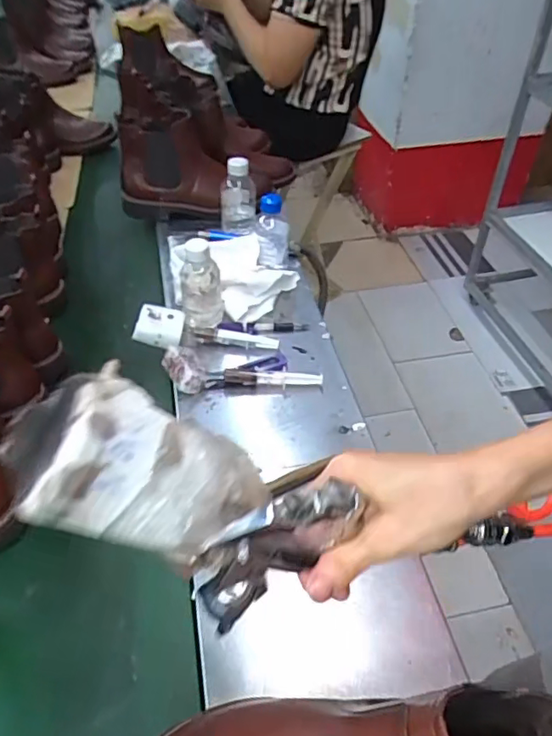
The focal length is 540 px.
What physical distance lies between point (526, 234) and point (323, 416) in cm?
147.6

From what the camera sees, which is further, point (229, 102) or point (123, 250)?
point (229, 102)

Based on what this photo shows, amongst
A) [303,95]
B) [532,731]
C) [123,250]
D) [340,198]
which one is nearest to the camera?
[532,731]

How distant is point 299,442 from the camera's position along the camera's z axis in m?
0.66

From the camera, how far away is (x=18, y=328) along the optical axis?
0.67m

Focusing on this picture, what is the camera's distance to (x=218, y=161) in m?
1.06

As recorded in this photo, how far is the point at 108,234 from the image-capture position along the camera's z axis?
3.426 ft

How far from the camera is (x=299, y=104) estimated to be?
1.44m

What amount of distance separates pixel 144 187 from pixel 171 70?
0.38 metres

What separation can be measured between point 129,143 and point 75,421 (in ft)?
2.56

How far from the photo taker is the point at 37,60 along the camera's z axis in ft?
5.35

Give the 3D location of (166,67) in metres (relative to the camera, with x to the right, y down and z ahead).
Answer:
(-0.243, -0.664, 1.202)

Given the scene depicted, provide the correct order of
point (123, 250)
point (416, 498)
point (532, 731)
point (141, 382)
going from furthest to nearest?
point (123, 250)
point (141, 382)
point (532, 731)
point (416, 498)

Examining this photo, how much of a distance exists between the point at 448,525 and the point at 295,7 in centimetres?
133.6

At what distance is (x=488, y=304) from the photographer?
81.23 inches

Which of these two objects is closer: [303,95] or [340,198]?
[303,95]

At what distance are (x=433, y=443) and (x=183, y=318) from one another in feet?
3.75

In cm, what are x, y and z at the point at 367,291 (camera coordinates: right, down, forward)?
(35.7, -29.7, 212.8)

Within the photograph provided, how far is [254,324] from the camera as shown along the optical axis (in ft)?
2.62

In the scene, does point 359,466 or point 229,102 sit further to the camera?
point 229,102

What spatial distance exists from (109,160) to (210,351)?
68.6 centimetres

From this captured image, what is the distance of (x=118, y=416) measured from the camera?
29.6 centimetres

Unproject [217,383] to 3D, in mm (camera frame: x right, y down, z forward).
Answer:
(-77, 21, 724)
